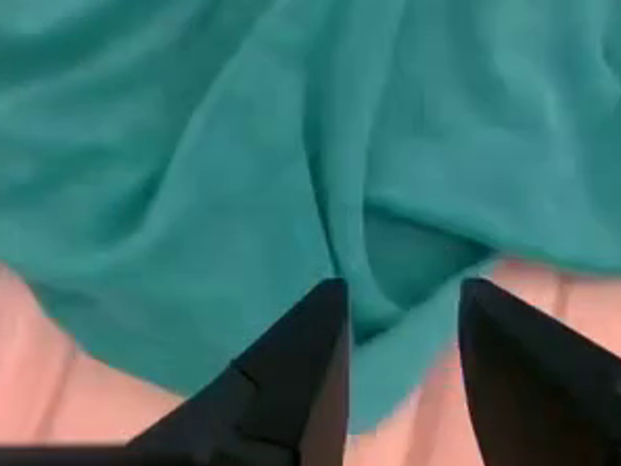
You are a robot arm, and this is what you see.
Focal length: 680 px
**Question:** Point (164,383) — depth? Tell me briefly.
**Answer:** In this image, the depth of point (164,383) is roughly 0.240 m.

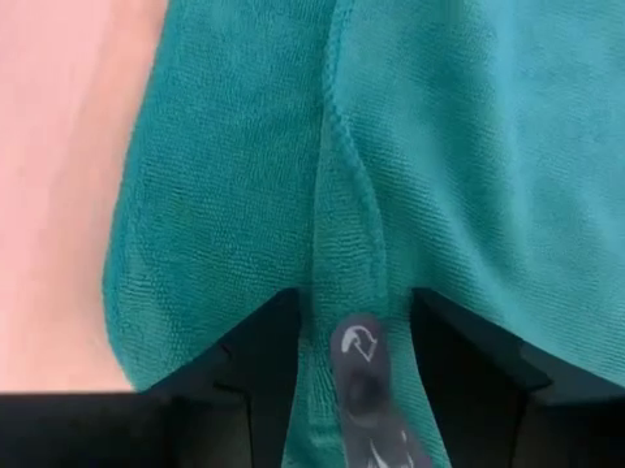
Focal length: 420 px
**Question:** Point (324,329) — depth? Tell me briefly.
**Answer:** In this image, the depth of point (324,329) is roughly 0.111 m.

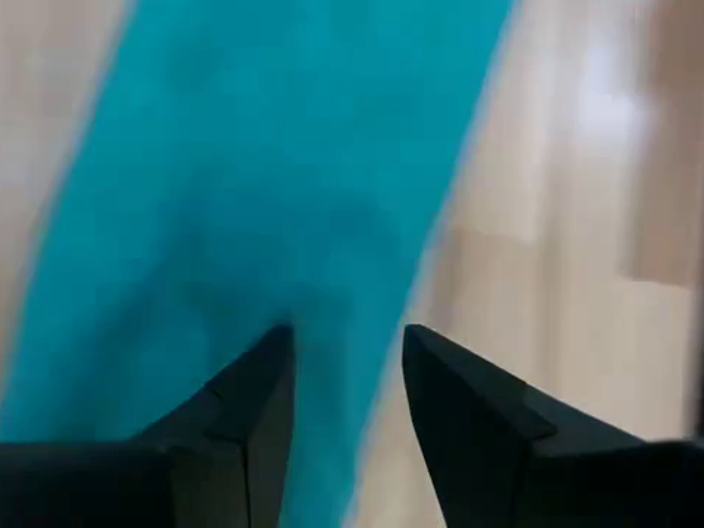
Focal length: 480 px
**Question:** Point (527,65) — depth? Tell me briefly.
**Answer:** In this image, the depth of point (527,65) is roughly 0.193 m.

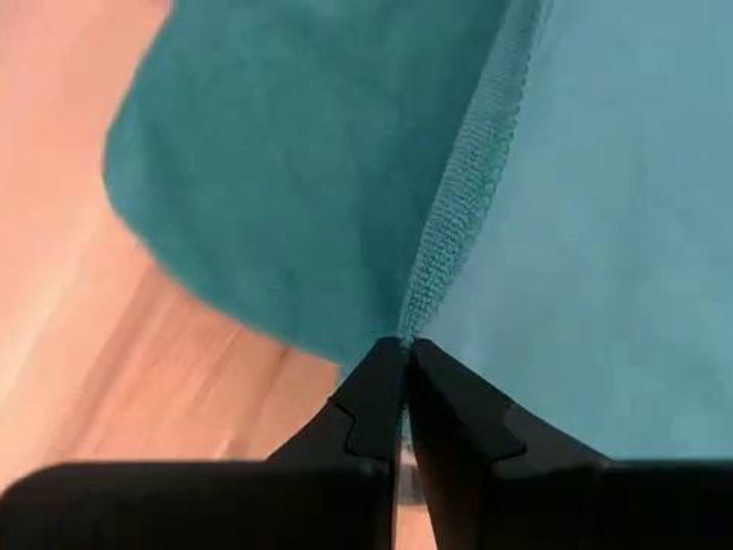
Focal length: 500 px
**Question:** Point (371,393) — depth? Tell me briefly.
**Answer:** In this image, the depth of point (371,393) is roughly 0.077 m.

